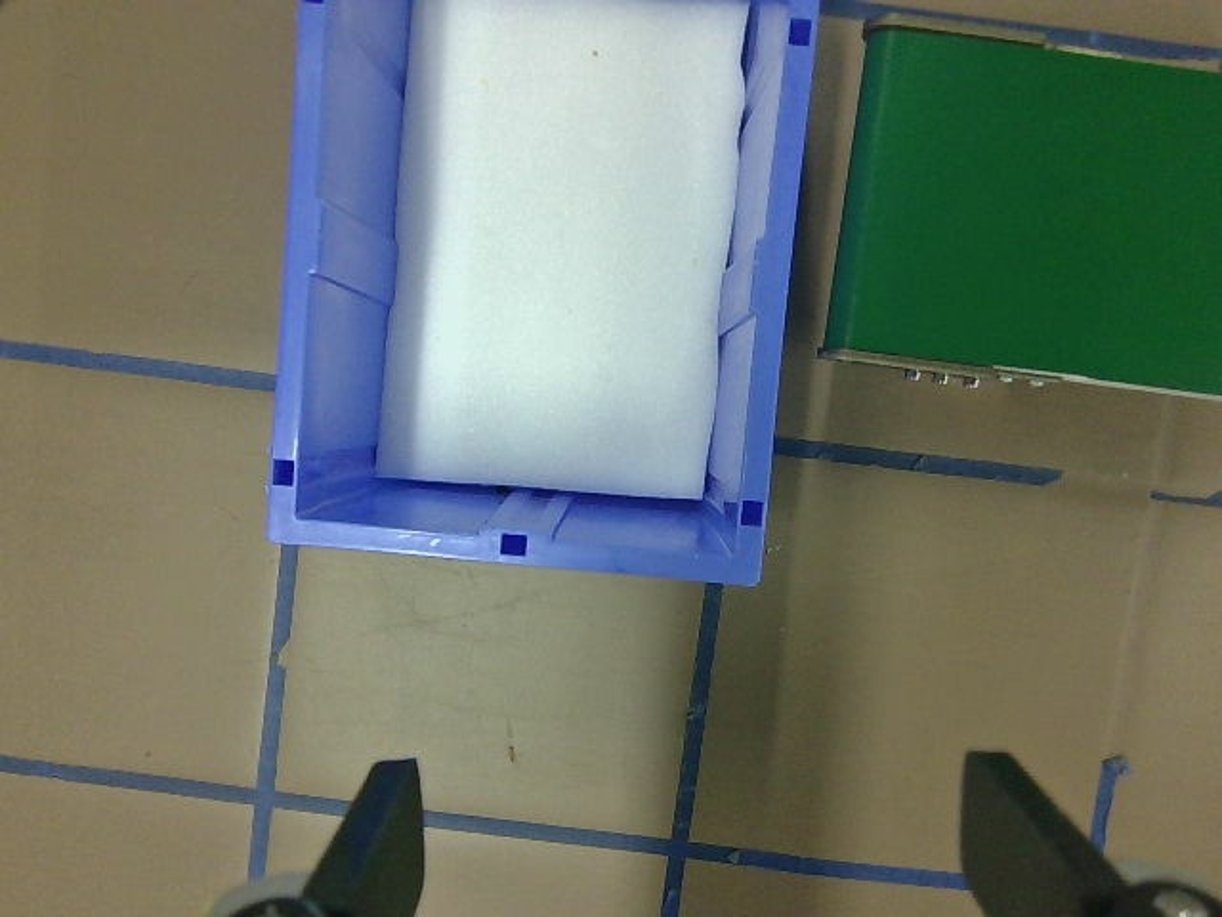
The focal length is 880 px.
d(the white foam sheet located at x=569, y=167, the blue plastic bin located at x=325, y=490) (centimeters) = 20.0
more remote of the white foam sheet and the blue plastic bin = white foam sheet
